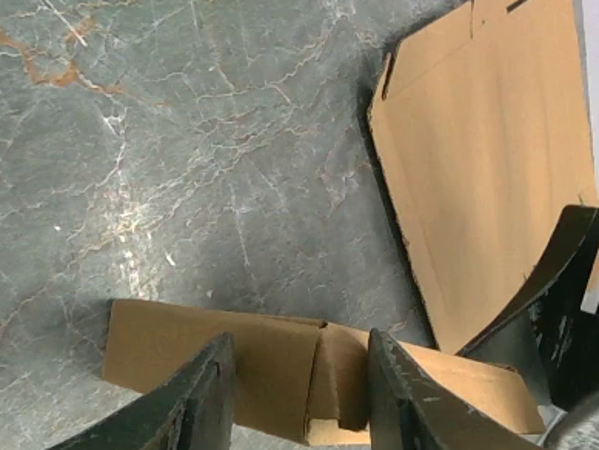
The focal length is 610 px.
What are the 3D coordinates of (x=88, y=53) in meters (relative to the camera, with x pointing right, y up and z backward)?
(-0.065, 0.052, -0.190)

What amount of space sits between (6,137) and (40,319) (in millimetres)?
51

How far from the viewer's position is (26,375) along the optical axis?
16.7 centimetres

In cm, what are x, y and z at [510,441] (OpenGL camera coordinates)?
(2.9, -3.0, -8.0)

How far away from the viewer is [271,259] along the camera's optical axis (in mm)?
249

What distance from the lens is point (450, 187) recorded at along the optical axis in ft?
1.240

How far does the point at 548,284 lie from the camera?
27.6cm

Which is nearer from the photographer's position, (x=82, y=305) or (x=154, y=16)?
(x=82, y=305)

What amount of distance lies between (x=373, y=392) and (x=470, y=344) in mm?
150

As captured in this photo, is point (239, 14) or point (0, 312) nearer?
point (0, 312)

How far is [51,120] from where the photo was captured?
17.9 centimetres

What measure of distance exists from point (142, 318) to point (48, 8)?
0.094 metres

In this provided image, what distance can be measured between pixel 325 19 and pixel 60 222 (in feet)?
0.545

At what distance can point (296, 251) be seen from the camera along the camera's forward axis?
0.860ft

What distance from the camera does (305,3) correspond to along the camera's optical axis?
0.907ft

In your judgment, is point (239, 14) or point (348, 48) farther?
point (348, 48)

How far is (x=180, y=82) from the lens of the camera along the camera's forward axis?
0.715ft

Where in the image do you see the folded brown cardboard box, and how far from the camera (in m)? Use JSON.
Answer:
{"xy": [167, 353], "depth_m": 0.167}
